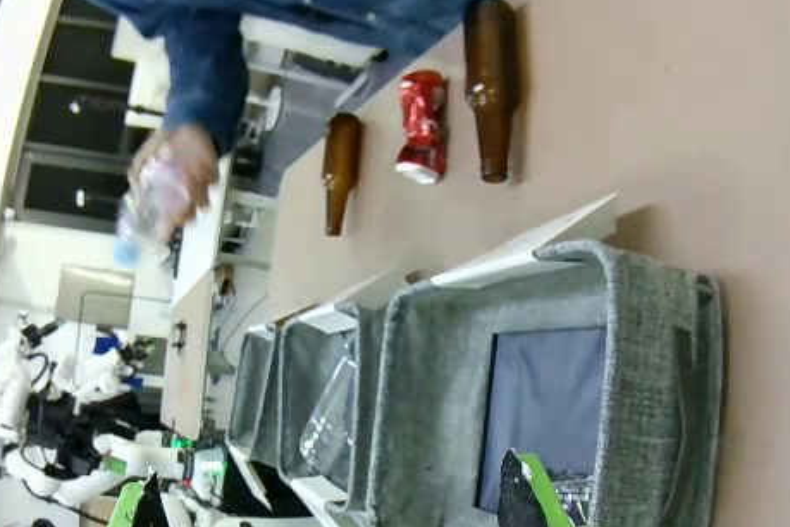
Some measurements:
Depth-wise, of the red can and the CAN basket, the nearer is the CAN basket.
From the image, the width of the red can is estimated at 0.05 m.
